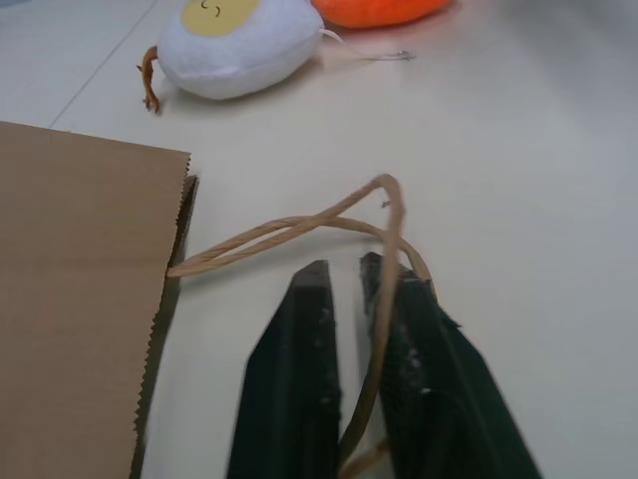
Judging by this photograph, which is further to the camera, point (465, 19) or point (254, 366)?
point (465, 19)

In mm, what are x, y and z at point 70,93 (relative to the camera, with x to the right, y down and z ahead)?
(-189, -114, 297)

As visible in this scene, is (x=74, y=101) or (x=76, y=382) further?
(x=74, y=101)

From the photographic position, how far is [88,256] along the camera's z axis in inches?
5.05

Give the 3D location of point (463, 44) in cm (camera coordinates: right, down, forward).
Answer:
(7.8, -10.6, 20.9)

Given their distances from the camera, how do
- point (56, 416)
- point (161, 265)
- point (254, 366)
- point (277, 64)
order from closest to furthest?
point (254, 366), point (56, 416), point (161, 265), point (277, 64)

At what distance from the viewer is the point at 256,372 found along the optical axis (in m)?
0.066

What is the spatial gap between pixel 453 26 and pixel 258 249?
0.181 metres

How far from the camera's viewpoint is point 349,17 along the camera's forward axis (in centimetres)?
22.9

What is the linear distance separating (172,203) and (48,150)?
0.052 meters

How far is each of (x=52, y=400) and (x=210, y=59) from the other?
17.2 cm

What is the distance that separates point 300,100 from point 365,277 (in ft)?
0.508

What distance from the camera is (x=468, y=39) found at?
210 mm

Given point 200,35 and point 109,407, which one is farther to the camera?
point 200,35

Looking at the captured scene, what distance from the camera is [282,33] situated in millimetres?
197

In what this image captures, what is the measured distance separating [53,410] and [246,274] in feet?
0.219

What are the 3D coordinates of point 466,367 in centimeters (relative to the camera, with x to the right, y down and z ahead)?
(2.5, 2.1, 6.5)

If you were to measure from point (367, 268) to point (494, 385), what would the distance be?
3.4cm

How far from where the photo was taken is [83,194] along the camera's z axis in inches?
5.63

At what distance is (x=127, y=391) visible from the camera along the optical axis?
4.30 inches

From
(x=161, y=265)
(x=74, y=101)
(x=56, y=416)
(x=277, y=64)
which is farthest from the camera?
(x=74, y=101)

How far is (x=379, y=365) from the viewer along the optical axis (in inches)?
2.96

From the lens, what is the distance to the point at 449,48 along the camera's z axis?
0.689 ft
